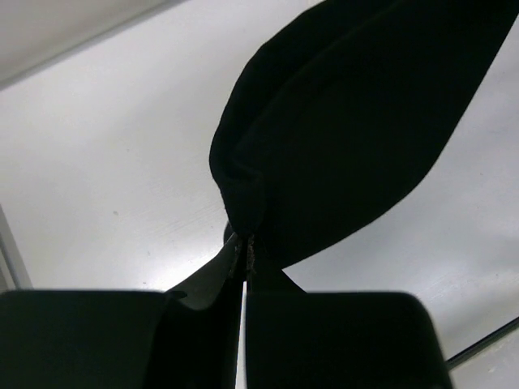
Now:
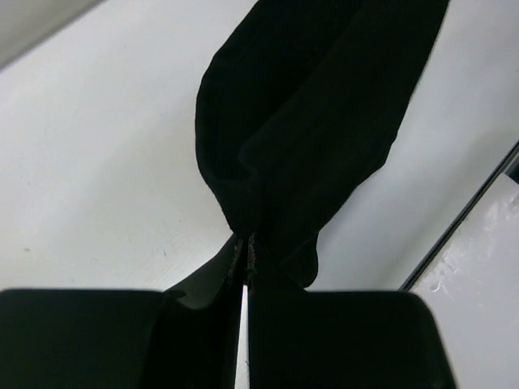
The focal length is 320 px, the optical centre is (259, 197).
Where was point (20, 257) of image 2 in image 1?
[110, 219]
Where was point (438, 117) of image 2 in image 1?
out of view
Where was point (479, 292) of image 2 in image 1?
out of view
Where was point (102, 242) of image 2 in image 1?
[183, 227]
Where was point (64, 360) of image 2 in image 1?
on the gripper
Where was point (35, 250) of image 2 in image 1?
[123, 216]
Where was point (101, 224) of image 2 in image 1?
[186, 209]
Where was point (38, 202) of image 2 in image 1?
[135, 172]
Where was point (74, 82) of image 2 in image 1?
[190, 61]
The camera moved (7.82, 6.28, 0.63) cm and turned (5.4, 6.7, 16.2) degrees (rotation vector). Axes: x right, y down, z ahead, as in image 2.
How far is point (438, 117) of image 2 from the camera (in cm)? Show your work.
Same point in image 1: out of view, so can't triangulate
Estimated depth: about 52.5 cm
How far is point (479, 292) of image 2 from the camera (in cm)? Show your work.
Same point in image 1: out of view, so can't triangulate
Estimated depth: about 44.3 cm
